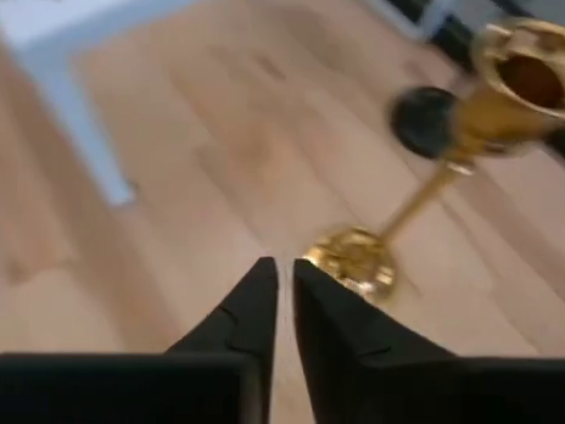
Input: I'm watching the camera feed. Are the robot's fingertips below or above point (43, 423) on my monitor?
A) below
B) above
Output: B) above
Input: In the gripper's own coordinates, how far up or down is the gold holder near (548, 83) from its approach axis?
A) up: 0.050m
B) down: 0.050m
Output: A) up: 0.050m
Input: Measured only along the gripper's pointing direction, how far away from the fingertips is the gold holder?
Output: 0.014m
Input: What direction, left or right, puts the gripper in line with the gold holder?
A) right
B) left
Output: A) right
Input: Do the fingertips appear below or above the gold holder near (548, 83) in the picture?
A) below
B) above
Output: A) below
